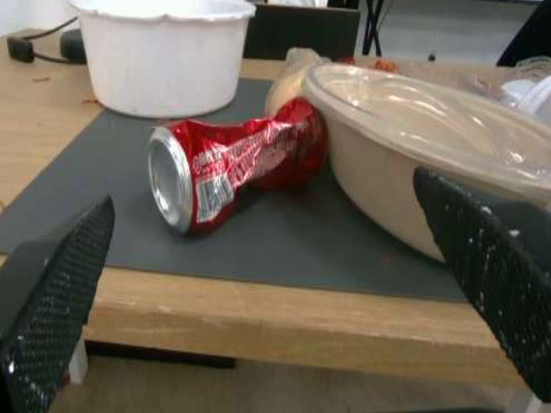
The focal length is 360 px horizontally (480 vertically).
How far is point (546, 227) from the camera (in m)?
0.079
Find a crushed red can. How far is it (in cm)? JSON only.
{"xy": [231, 162], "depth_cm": 25.0}
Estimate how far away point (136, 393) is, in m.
1.054
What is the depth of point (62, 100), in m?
0.462
